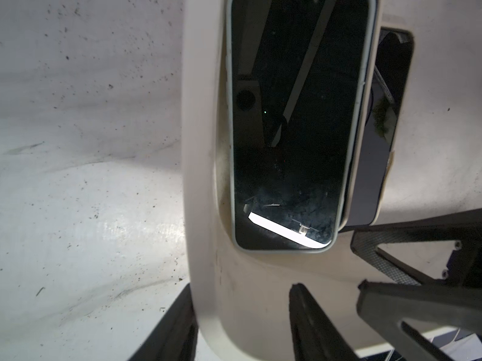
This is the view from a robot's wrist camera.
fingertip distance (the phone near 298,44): 12 cm
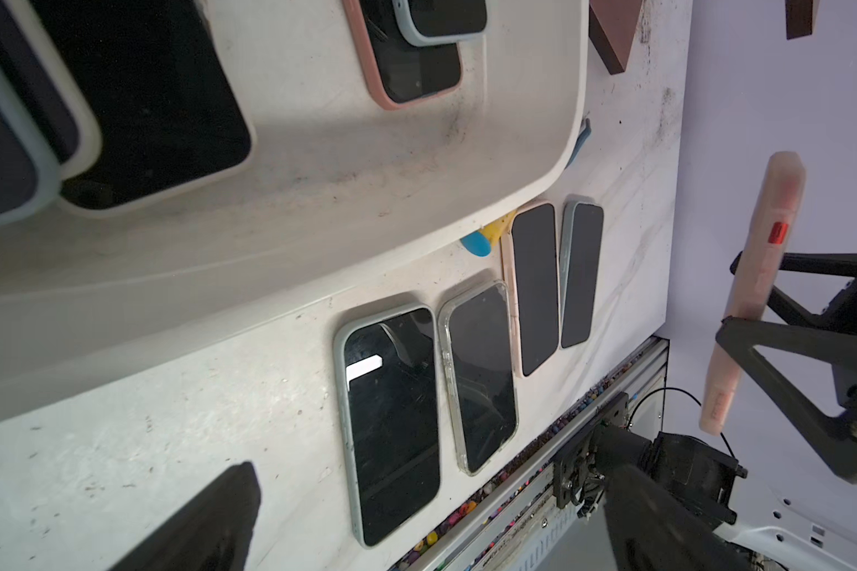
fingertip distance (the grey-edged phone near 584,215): 36 cm
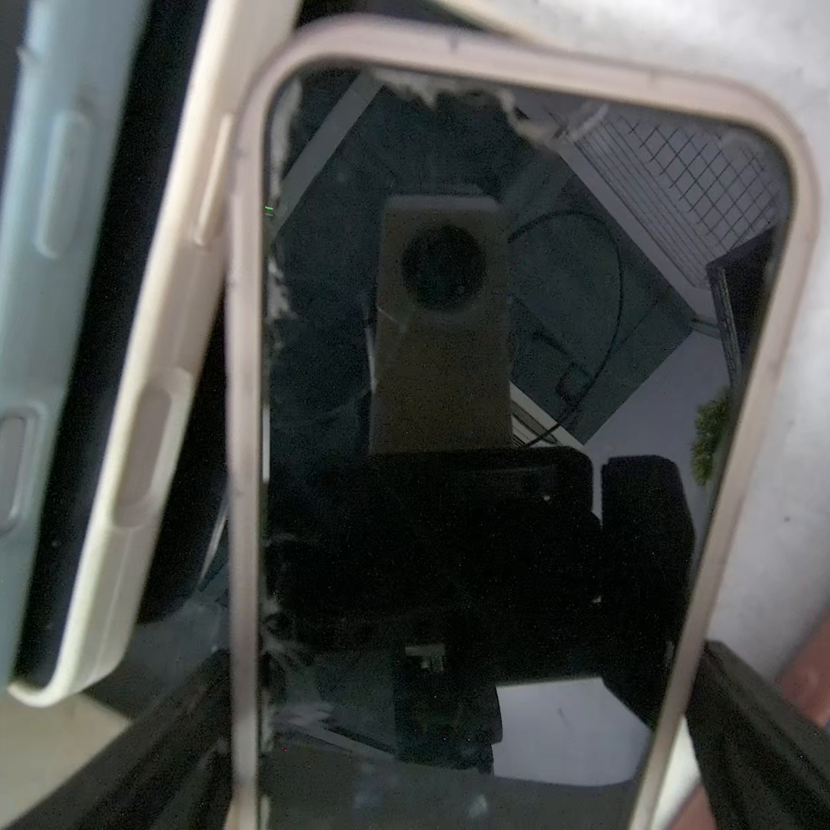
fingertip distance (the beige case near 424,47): 10 cm
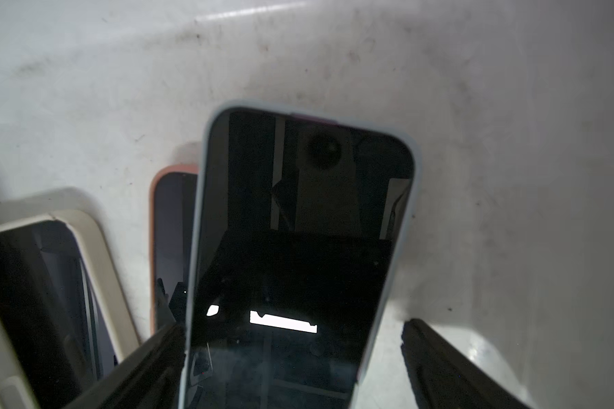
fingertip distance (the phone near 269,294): 2 cm
